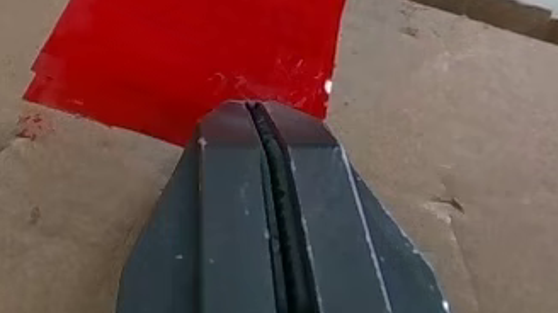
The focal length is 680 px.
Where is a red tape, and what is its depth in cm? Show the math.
Position in the image: (187, 24)
Edges: (69, 0), (330, 78)
Size in the image = √((330 − 69)² + (78 − 0)²) = 272 px
Real size ≈ 4.8 cm
Depth = focal length × real size / size in the image = 680 × 4.8 / 272 = 12.0 cm
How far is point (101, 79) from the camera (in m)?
0.110
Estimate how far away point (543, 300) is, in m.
0.095
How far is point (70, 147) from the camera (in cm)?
10.1
